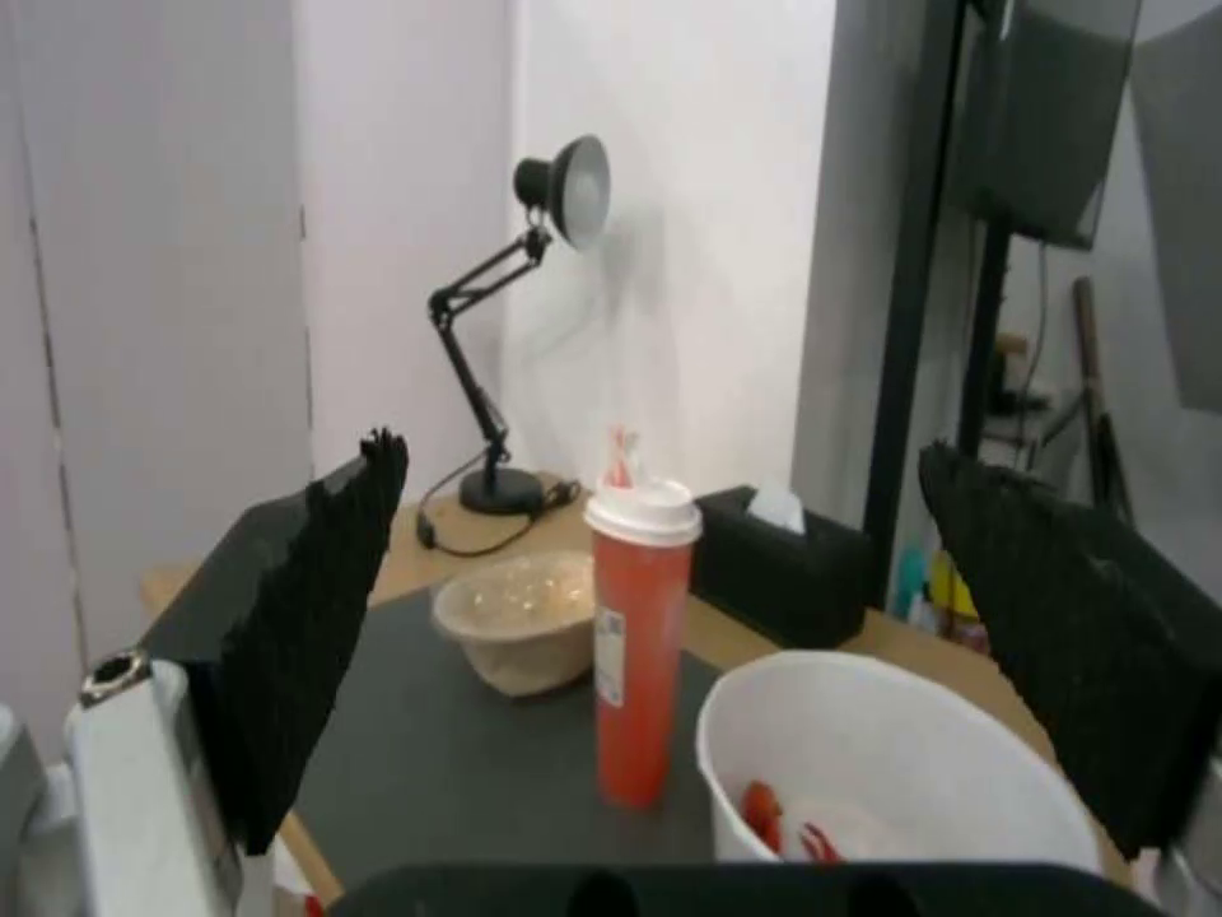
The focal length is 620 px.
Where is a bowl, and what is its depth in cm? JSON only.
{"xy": [532, 594], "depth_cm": 69.0}
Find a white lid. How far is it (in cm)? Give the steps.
Position in the image: (656, 513)
Opposite edges: (584, 513), (699, 513)
Span in pixels = 699 − 584 = 115 px
True span ≈ 8.6 cm
Distance from the camera = focal length × true span / span in pixels = 620 × 8.6 / 115 = 46.4 cm
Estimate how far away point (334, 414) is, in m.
1.298
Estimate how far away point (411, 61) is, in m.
1.206
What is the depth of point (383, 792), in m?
0.487
